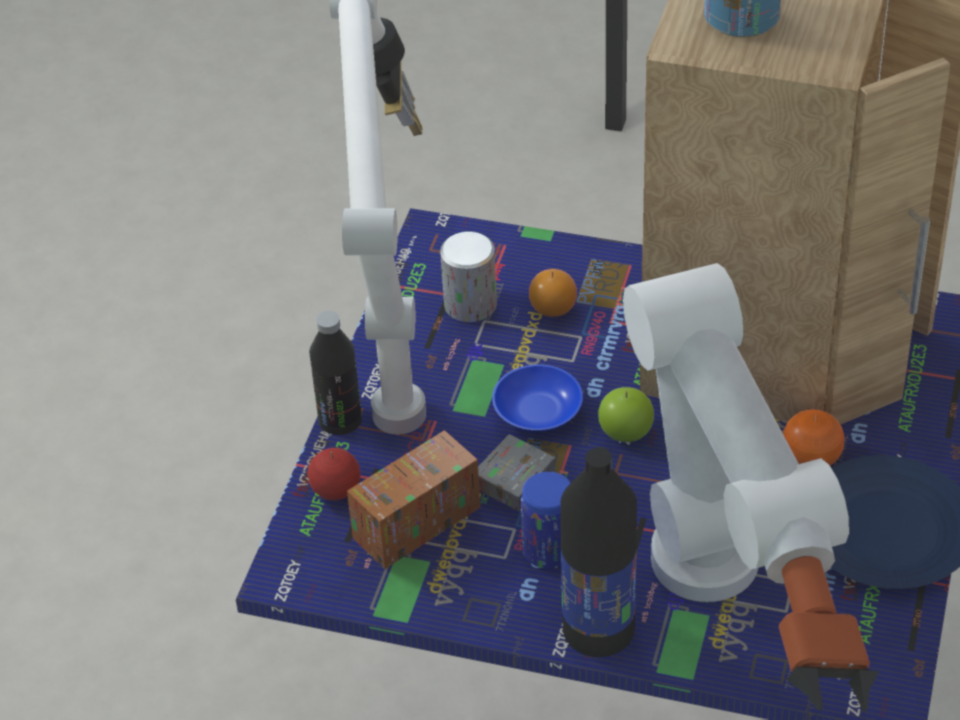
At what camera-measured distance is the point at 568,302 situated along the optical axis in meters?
3.021

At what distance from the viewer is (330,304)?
4285 millimetres

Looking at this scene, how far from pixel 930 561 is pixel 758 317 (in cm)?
37.2

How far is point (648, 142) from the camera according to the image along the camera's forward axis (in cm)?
263.0

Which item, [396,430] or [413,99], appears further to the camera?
[413,99]

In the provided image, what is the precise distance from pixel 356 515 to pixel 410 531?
7.0 centimetres

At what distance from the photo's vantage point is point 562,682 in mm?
3629

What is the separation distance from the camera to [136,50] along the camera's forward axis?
4.882 metres

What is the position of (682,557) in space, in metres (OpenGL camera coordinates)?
(0.243, -0.237, -2.634)

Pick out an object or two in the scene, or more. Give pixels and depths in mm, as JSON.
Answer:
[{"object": "jar", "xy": [542, 519], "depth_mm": 2667}]

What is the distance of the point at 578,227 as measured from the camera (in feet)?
14.483

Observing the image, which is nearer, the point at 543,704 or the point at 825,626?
the point at 825,626

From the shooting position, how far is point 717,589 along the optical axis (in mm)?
2672

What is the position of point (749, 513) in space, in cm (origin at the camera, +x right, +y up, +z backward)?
(30.1, -17.1, -244.7)

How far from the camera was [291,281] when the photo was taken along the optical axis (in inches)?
170.67

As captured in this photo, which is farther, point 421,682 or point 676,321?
point 421,682

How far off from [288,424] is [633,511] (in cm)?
166.0

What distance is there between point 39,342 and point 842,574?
80.50 inches
